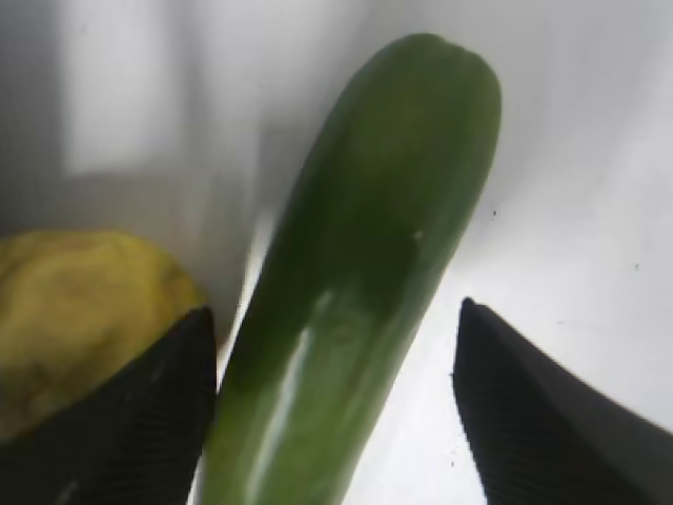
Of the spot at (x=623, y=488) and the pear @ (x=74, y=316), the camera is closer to the spot at (x=623, y=488).
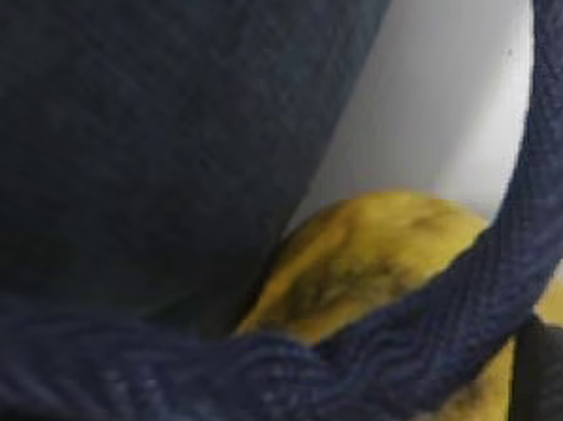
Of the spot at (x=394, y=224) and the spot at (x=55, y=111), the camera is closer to the spot at (x=55, y=111).
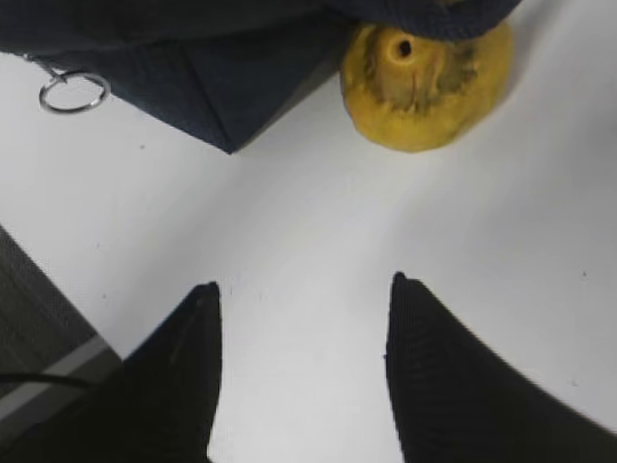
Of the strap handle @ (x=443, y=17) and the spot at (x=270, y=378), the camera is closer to the strap handle @ (x=443, y=17).
